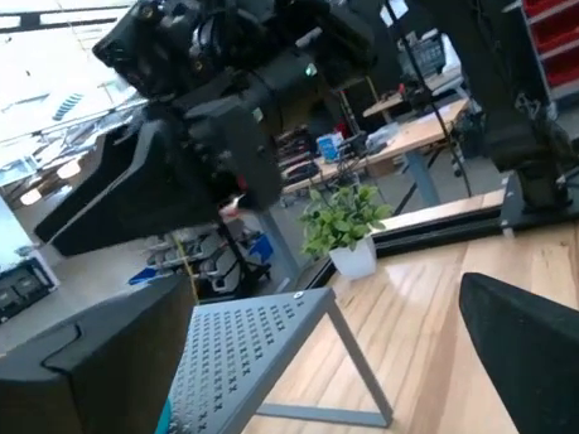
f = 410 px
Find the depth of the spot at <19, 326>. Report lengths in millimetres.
I'd say 4397 millimetres.
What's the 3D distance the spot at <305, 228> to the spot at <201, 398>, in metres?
Around 0.438 metres.
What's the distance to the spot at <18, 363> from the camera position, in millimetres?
The depth is 60 millimetres.
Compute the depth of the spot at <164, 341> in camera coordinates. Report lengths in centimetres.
8.8 centimetres from the camera.
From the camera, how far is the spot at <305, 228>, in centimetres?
Approximately 70.2 centimetres.
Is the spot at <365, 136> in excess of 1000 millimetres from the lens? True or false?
true
